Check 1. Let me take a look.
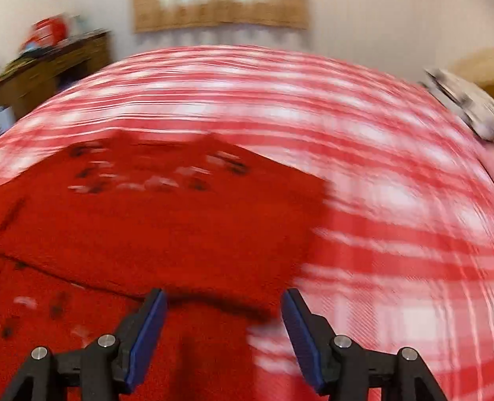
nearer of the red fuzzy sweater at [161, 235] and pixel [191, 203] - The red fuzzy sweater at [161, 235].
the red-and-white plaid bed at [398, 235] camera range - 229mm.
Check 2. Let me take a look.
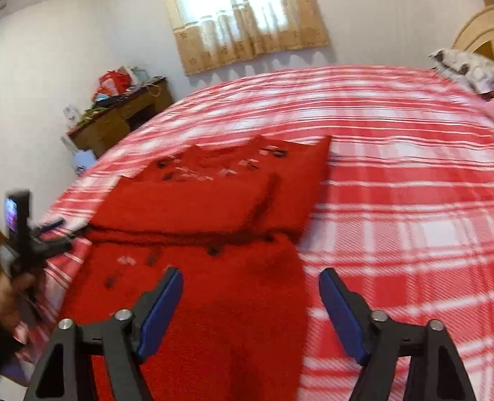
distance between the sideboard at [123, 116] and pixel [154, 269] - 2018mm.
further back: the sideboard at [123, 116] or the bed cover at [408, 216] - The sideboard.
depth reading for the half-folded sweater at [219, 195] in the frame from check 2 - 277mm.
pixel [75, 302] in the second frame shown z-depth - 213mm.
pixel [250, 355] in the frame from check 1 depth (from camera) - 138mm.
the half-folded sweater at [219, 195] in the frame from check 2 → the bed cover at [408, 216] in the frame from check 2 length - 226mm.
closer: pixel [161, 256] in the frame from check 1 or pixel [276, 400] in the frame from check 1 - Pixel [276, 400] in the frame from check 1.
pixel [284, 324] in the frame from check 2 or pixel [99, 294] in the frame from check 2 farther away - Pixel [99, 294] in the frame from check 2.
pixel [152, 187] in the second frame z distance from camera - 353mm.
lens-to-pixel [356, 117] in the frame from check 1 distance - 434mm.
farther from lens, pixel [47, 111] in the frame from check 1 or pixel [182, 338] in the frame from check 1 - Pixel [47, 111] in the frame from check 1.
